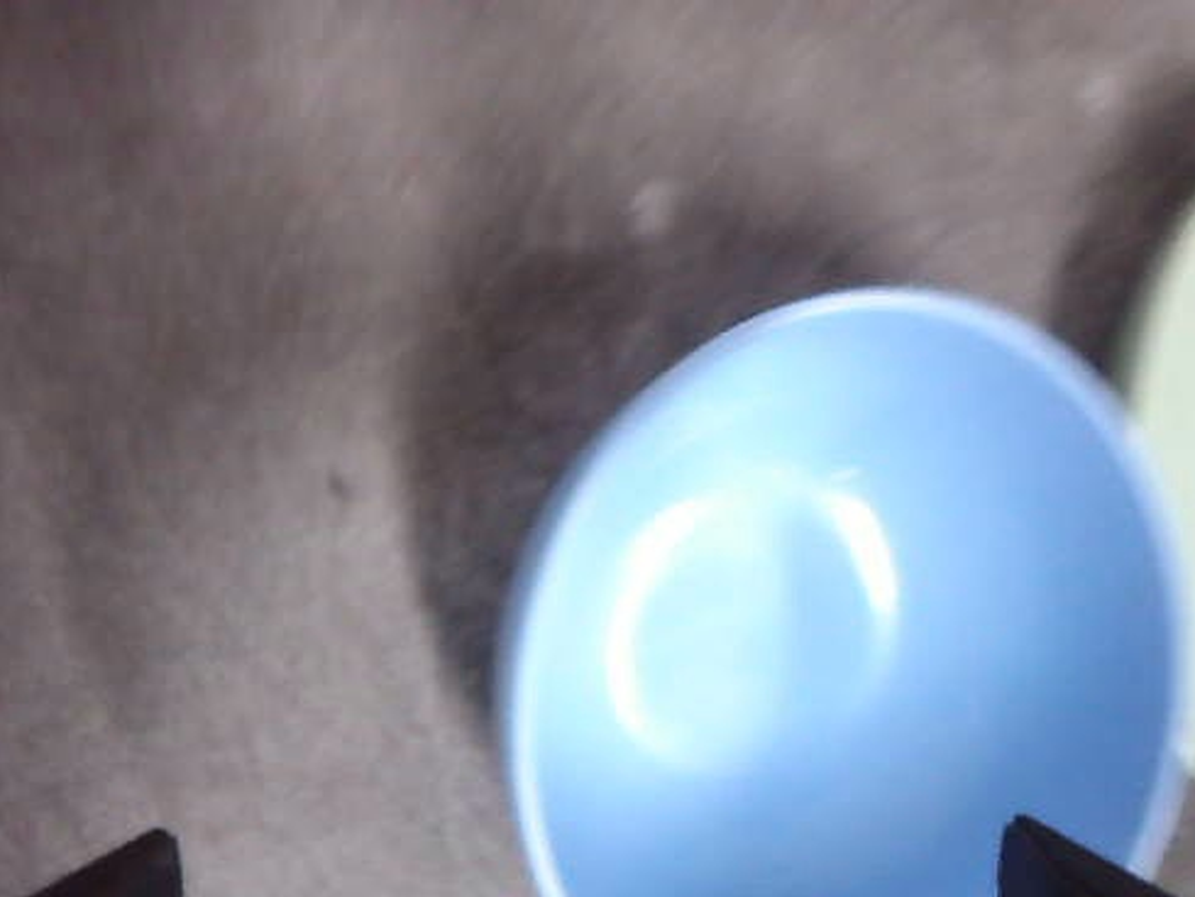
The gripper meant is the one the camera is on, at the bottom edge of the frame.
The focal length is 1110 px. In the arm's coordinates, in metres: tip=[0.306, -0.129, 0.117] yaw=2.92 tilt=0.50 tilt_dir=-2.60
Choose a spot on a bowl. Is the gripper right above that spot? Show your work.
Bowl: pixel (846, 609)
Going straight down, the gripper lands at: (415, 735)
Gap right in the picture ≈ 0.092 m
Gap up in the picture ≈ 0.022 m
Picture right, in the arm's axes = (cos(yaw), sin(yaw)) = (cos(2.92), sin(2.92)) = (-0.976, 0.220)
Picture up, in the arm's axes = (-sin(yaw), cos(yaw)) = (-0.220, -0.976)
Move = gap right * picture right + gap up * picture up = 0.092 * (-0.976, 0.220) + 0.022 * (-0.220, -0.976) = (-0.095, -0.001) m
New position = tip + move = (0.306, -0.129) + (-0.095, -0.001) = (0.211, -0.130) m
Length of the move = sqrt((-0.095)^2 + (-0.001)^2) = 0.095 m
Lined up (within 0.02 m)? 0.095 >= 0.02, so no
